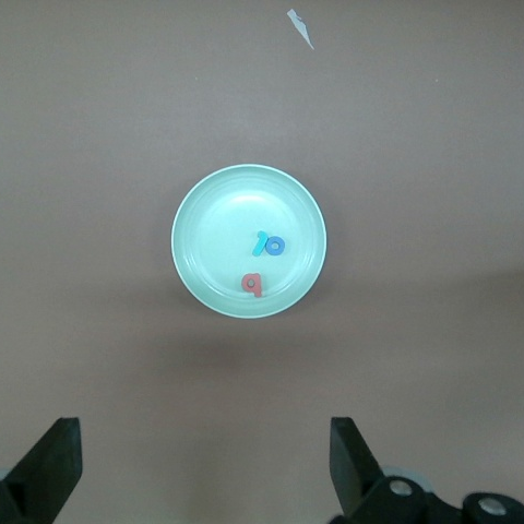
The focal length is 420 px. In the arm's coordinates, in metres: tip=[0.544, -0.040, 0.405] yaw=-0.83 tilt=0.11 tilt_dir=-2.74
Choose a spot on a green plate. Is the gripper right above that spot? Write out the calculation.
Green plate: at (248, 204)
Going straight down, the gripper lands at: (237, 254)
Offset right in the image ≈ 0.015 m
Offset up in the image ≈ 0.064 m
Image right, in the arm's axes = (cos(yaw), sin(yaw)) = (cos(-0.83), sin(-0.83)) = (0.675, -0.738)
Image up, in the arm's axes = (-sin(yaw), cos(yaw)) = (0.738, 0.675)
Move = offset right × image right + offset up × image up = 0.015 × (0.675, -0.738) + 0.064 × (0.738, 0.675) = (0.057, 0.032) m
Target = tip + move = (0.544, -0.040) + (0.057, 0.032) = (0.601, -0.008) m
Length of the move = √(0.057² + 0.032²) = 0.065 m
Lined up (within 0.02 m)? 0.065 ≥ 0.02, so no
